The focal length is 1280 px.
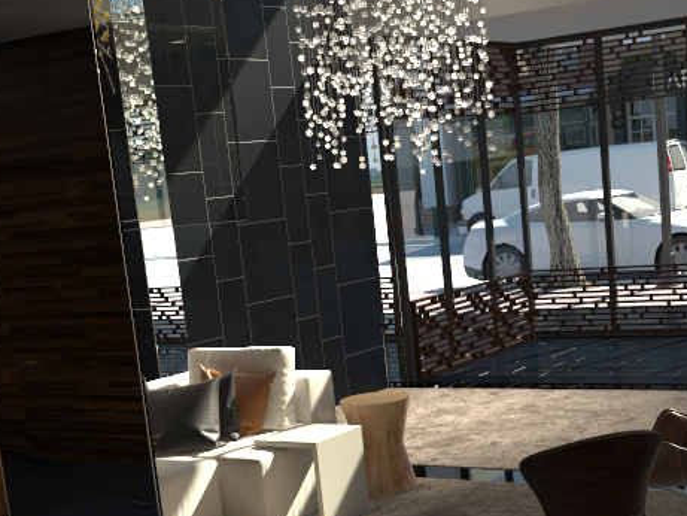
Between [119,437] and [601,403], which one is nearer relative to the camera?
[119,437]

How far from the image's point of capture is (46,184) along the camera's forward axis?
1.94 metres

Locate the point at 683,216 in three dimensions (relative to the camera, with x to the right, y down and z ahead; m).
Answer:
(3.08, -0.36, 11.68)

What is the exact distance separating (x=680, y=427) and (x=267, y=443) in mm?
2061

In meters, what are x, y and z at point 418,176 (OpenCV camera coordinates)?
(0.64, -0.67, 11.05)

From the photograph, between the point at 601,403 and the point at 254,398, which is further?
the point at 601,403

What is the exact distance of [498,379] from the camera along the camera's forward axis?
10424mm

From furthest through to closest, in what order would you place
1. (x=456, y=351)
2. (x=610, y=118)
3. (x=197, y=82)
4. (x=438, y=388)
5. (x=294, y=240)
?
1. (x=610, y=118)
2. (x=456, y=351)
3. (x=438, y=388)
4. (x=294, y=240)
5. (x=197, y=82)

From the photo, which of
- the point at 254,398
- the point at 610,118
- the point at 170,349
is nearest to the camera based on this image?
the point at 254,398

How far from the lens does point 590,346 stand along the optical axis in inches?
461

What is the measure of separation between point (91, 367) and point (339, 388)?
8.03m

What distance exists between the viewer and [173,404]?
6.69m

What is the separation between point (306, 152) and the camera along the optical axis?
32.1ft

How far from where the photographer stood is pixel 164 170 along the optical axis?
3224mm

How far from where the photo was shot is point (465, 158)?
11.7 meters

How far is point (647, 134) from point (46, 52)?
1038 centimetres

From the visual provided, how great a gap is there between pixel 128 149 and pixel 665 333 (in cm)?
931

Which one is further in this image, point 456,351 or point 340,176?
point 456,351

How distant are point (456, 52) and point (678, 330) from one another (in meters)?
3.20

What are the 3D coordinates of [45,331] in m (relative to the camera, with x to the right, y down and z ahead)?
(-0.44, 0.11, 1.91)

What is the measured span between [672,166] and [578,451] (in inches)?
331

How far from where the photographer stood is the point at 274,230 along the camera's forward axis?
9415mm

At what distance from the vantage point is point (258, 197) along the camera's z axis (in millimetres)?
9284
